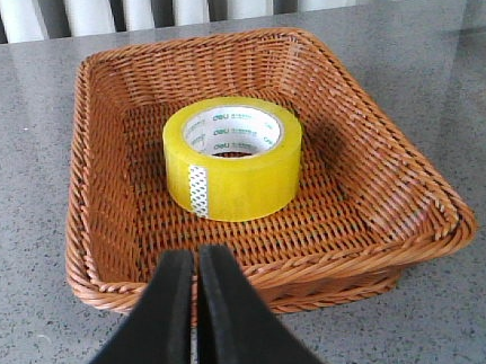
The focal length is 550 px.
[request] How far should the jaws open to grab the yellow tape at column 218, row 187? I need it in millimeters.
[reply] 99 millimetres
